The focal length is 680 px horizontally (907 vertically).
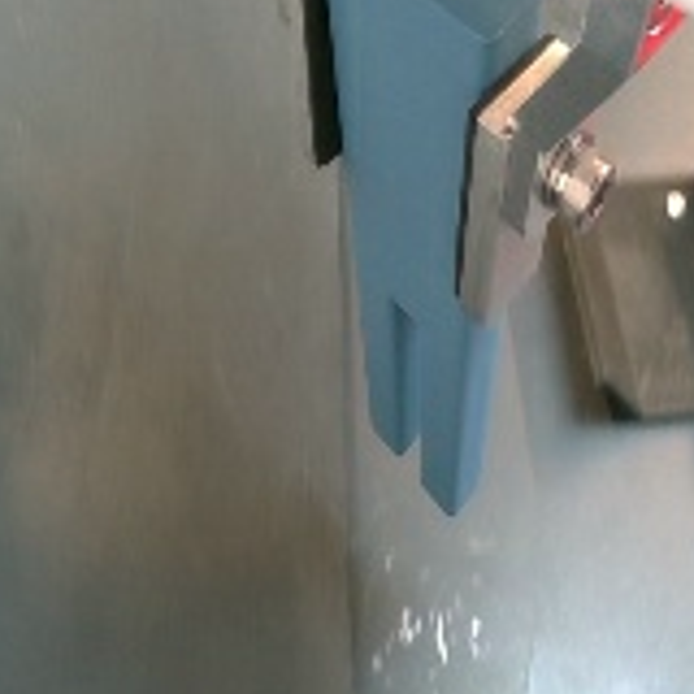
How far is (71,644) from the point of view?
21.6cm

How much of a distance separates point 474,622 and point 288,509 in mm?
91

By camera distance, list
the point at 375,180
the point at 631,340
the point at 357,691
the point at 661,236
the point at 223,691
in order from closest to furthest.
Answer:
the point at 375,180, the point at 223,691, the point at 357,691, the point at 631,340, the point at 661,236

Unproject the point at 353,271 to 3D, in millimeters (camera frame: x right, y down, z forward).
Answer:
(4, -32, 386)

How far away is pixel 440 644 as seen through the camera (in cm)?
29.7

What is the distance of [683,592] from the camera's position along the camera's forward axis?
0.30 m

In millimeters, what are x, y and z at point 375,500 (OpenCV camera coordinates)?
(14, 56, 327)

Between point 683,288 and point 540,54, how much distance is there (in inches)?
11.82

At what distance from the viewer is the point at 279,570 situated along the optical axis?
0.912ft

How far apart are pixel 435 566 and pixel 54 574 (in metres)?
0.16

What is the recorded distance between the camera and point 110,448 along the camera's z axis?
0.25 m

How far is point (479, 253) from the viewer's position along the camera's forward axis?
0.387 feet

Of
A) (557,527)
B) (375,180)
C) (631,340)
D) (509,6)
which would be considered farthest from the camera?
(631,340)

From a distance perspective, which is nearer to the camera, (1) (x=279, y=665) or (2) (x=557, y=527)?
(1) (x=279, y=665)

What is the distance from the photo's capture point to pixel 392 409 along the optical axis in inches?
8.57

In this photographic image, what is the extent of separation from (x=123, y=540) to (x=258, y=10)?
267 mm

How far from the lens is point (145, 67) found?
0.33m

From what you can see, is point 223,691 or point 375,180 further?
point 223,691

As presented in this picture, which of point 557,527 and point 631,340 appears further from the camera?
point 631,340

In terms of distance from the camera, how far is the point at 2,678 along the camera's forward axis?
20.1 cm

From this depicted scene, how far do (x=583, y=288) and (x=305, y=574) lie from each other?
6.58 inches

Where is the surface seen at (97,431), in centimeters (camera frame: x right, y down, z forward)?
(-8.9, 2.3, 24.6)

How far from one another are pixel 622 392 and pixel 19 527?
0.26 m
